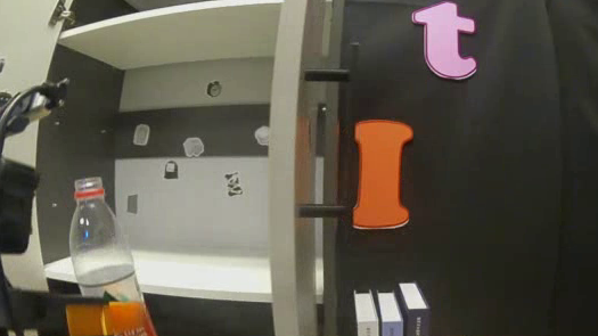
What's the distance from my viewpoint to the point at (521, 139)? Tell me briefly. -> Somewhere near 89.4 centimeters.
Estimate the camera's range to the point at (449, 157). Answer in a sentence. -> The camera is 90.4 centimeters from the point at (449, 157).
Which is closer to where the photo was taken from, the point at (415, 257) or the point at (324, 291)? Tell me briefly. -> The point at (324, 291), I think.
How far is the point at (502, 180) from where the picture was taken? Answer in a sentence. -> It's 88.9 centimeters away.
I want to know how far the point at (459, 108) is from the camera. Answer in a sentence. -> I'd estimate 91.5 centimeters.
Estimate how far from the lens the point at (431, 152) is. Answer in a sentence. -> I'd say 90.8 centimeters.
